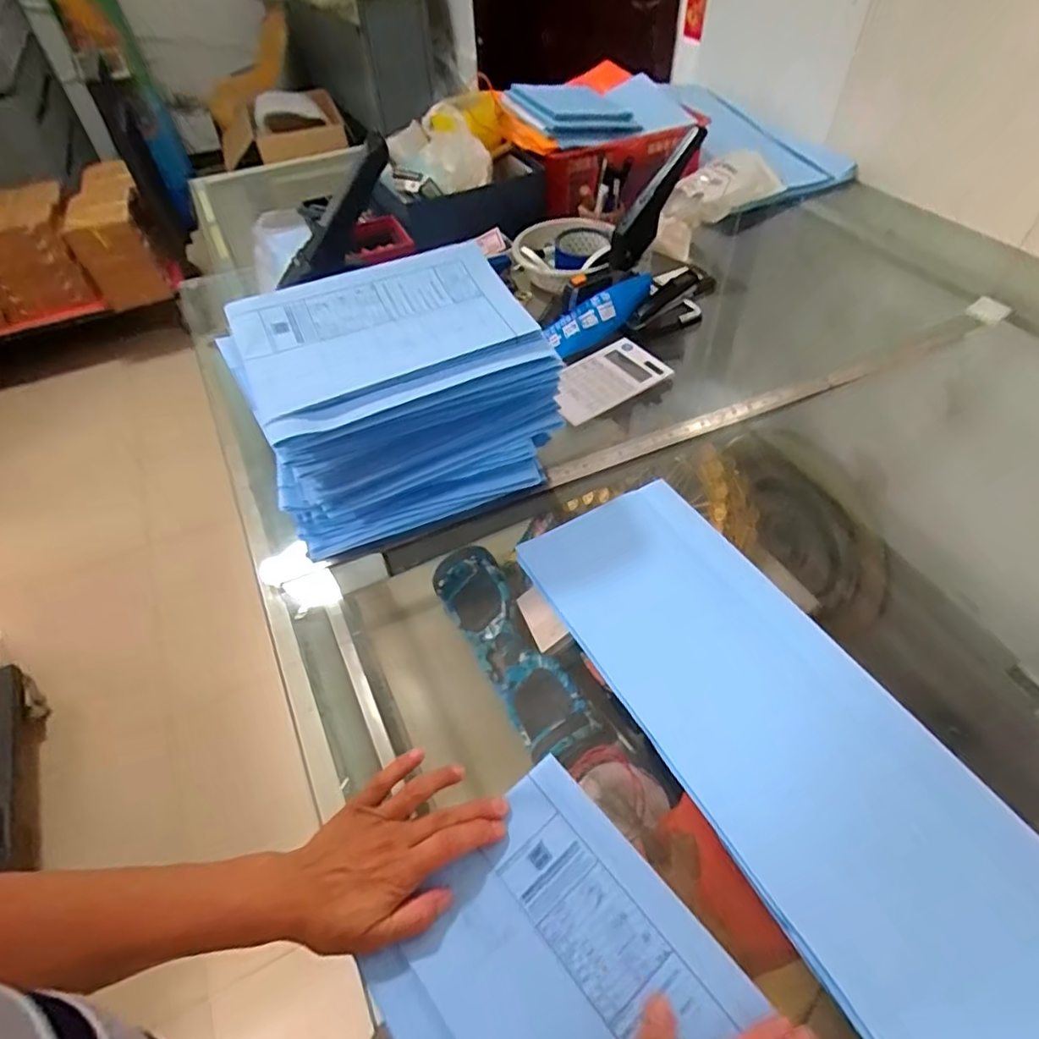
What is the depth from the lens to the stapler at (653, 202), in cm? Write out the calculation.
Edge pixels: (707, 131), (610, 267)
True size across the view ~ 24.5 cm
Size in the image = sqrt((707 - 610)**2 + (267 - 131)**2) = 167 px
Focal length ~ 600 px
Distance = focal length * true size / size in the image = 600 * 24.5 / 167 = 88.0 cm
